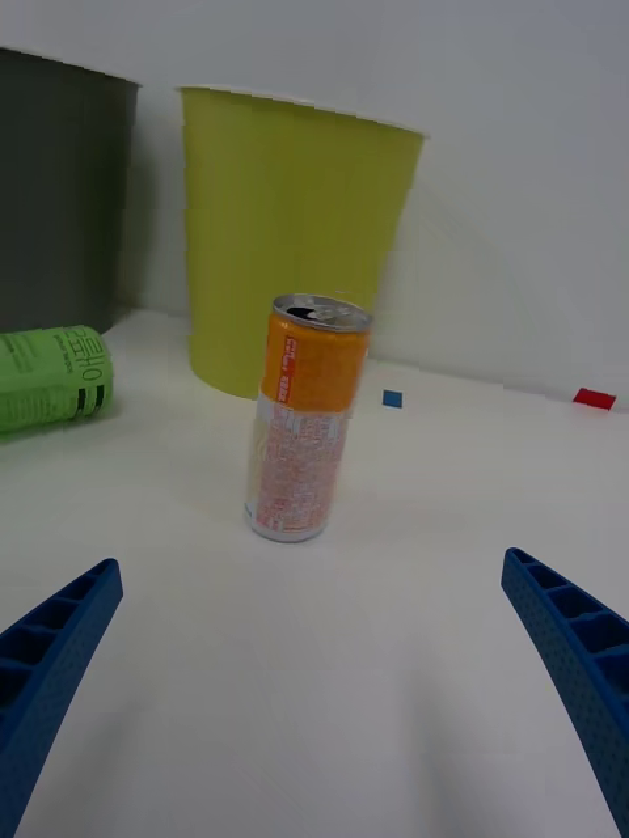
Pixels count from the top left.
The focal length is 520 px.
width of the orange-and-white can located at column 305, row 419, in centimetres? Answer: 4.8
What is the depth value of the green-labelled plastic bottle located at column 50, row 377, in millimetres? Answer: 328
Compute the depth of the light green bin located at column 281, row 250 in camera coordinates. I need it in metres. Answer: 0.383
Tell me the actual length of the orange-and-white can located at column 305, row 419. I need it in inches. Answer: 5.5
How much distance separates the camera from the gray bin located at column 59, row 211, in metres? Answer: 0.423
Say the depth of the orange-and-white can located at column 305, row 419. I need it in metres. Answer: 0.258
